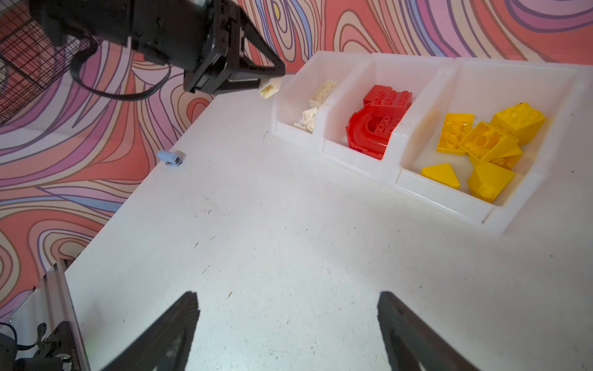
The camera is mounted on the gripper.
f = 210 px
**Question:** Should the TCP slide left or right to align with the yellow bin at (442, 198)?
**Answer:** For the yellow bin at (442, 198), it's right.

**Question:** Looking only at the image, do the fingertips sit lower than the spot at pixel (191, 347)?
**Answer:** No.

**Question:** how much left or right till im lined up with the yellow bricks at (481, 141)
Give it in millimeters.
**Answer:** From here, 227 millimeters right.

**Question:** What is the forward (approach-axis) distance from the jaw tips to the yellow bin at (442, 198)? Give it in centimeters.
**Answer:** 14.4 centimeters along the approach axis.

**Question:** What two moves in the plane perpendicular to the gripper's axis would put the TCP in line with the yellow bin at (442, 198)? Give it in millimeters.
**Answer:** Move 177 millimeters right and 30 millimeters down.

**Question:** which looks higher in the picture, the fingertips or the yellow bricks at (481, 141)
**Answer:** The yellow bricks at (481, 141) is higher in the picture.

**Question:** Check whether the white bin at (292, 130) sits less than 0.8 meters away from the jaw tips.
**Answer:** yes

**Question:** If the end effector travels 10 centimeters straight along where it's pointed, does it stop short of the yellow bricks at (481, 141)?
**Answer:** yes

